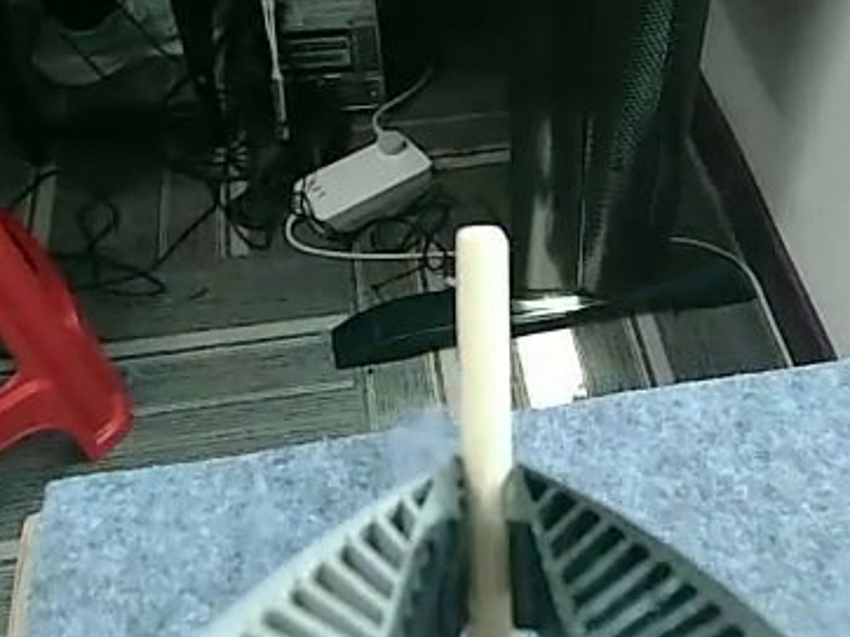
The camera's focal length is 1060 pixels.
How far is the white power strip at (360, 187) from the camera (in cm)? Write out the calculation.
Actual span ~ 16.0 cm
Endpoints: (313, 216), (422, 151)
Span in pixels = sqrt((422 - 313)**2 + (216 - 151)**2) = 127 px
Depth = focal length * actual span / span in pixels = 1060 * 16.0 / 127 = 133.5 cm
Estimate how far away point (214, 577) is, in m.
0.281
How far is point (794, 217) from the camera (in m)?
1.229
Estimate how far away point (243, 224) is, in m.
1.281
